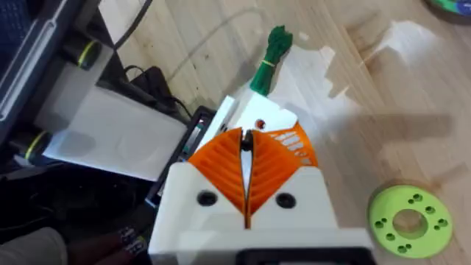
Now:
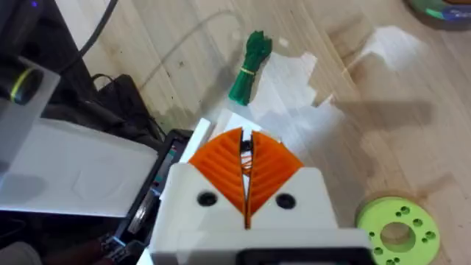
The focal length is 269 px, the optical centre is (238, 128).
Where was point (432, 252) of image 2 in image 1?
[444, 239]
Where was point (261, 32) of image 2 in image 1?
[282, 27]
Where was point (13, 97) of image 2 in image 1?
[80, 63]
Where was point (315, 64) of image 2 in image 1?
[333, 57]
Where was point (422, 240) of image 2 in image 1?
[435, 227]
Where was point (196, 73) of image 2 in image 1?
[220, 66]
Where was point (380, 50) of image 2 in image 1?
[396, 44]
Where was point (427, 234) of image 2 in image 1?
[439, 222]
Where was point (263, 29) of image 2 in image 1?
[284, 25]
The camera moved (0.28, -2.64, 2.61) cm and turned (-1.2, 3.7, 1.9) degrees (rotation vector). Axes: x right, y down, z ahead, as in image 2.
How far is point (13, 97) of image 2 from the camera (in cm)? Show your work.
In image 1: (80, 63)
Lens distortion: small
Corrected for the turn = (80, 63) rotated by (1.2, -3.7, -1.9) degrees = (52, 60)
Disparity in x = 52 − 13 = 39 px
Pixels from centre = 52 − 238 = -186 px
Depth = (focal length × move right − pixels from centre × move ahead) ÷ disparity = (269 × 0.28 − (-186) × 2.61) ÷ 39 = (75.32 − (-485.46)) ÷ 39 = 560.78 ÷ 39 = 14.4 cm
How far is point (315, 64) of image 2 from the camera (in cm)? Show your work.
In image 1: (333, 57)
Lens distortion: small
Corrected for the turn = (333, 57) rotated by (1.2, -3.7, -1.9) degrees = (312, 50)
Disparity in y = 50 − 64 = -14 px
Pixels from centre = 50 − 128 = -78 px
Depth = (focal length × move down − pixels from centre × move ahead) ÷ disparity = (269 × (-2.64) − (-78) × 2.61) ÷ (-14) = (-710.16 − (-203.58)) ÷ (-14) = -506.58 ÷ (-14) = 36.2 cm
